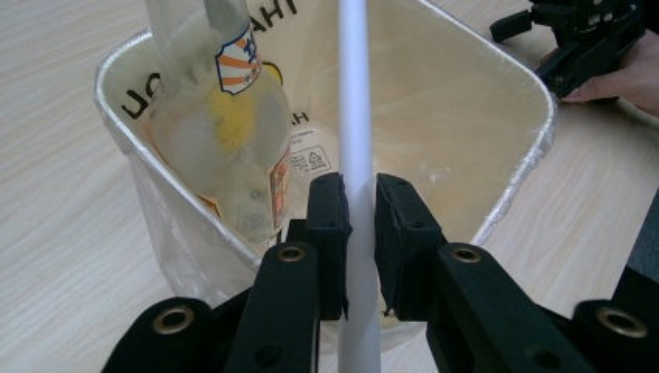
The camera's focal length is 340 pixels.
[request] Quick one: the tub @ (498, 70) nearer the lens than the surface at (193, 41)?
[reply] No
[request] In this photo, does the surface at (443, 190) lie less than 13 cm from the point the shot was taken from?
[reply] No
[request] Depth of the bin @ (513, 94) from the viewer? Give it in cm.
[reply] 17.3 cm
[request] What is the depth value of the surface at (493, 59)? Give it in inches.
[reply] 6.8 in
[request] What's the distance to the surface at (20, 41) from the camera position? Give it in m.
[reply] 0.313 m
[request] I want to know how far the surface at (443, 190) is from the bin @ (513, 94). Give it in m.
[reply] 0.061 m
